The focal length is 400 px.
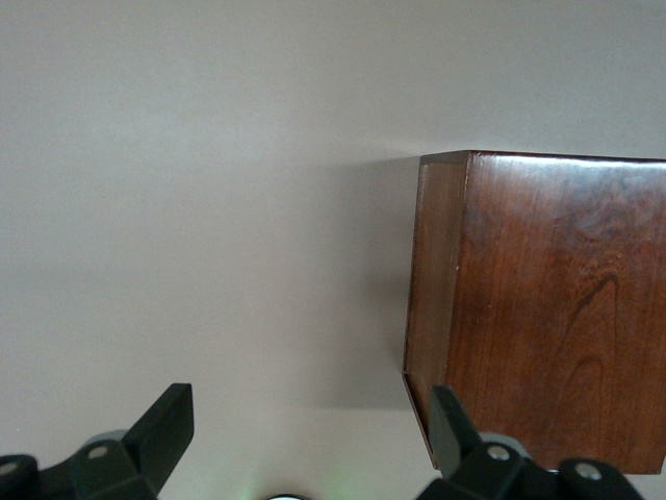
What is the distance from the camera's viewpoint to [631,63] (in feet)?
1.84

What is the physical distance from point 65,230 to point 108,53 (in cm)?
26.5

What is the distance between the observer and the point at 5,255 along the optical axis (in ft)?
2.00

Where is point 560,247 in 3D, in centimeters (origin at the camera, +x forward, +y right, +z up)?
(39.8, 22.2, 0.7)

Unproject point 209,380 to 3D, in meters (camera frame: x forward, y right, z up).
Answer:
(0.656, -0.207, -0.206)

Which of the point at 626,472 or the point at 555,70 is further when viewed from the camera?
the point at 555,70

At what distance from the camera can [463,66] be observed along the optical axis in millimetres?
561

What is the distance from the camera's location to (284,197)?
59.7 centimetres

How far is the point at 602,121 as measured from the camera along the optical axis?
22.70 inches

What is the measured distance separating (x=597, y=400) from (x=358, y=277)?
0.34m

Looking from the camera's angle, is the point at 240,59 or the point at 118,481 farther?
the point at 240,59

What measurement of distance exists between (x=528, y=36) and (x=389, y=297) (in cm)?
41.7

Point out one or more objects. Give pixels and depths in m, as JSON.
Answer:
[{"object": "box", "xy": [551, 313], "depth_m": 0.412}]

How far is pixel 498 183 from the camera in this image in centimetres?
38.5

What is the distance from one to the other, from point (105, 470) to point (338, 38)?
578 millimetres

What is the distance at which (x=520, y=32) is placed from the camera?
553mm

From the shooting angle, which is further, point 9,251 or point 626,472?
point 9,251

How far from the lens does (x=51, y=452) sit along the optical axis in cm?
68.0
